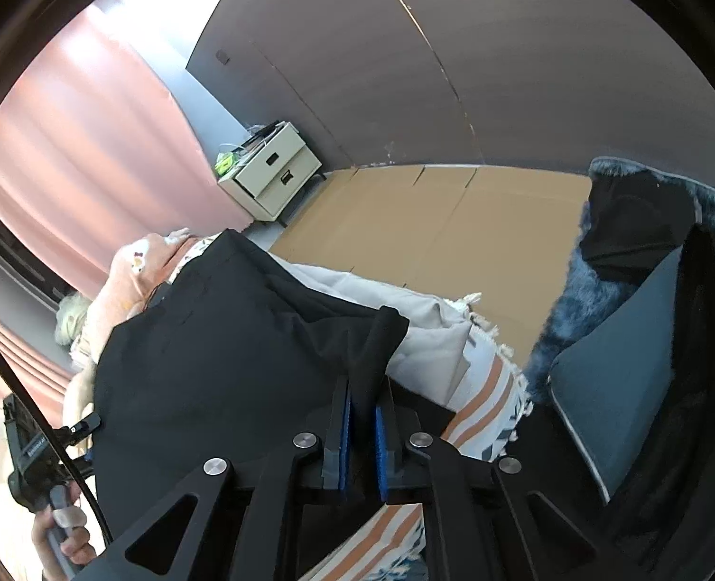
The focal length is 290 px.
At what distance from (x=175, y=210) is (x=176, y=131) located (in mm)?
464

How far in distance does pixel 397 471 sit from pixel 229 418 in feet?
0.363

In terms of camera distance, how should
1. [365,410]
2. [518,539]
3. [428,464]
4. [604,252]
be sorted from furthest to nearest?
[604,252], [365,410], [428,464], [518,539]

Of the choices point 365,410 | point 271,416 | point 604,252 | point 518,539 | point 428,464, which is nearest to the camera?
point 518,539

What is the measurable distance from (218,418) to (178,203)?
1687mm

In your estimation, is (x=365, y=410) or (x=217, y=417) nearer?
(x=365, y=410)

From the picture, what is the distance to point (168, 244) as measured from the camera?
105.5 cm

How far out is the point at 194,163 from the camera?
141.7cm

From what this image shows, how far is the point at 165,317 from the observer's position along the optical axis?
209mm

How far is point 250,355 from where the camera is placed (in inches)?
6.19

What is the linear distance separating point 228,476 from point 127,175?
179.3 cm

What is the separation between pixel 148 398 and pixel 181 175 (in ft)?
5.418

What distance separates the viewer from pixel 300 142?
1517 millimetres

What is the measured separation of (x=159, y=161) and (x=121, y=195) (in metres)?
0.275

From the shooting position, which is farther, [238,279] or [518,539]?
[238,279]

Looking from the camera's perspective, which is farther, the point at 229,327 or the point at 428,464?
the point at 229,327

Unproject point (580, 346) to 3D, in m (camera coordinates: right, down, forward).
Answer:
(0.368, 0.084, 0.395)

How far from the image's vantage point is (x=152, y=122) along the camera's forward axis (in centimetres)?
118.2

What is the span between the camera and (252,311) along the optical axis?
174mm

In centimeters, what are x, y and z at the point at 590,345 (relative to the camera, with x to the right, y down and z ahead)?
(38.2, 8.0, 38.3)

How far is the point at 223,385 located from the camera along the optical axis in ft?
0.498

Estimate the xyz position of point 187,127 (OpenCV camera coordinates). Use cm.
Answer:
(-94.4, -93.1, 131.9)

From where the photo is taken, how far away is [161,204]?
1373mm
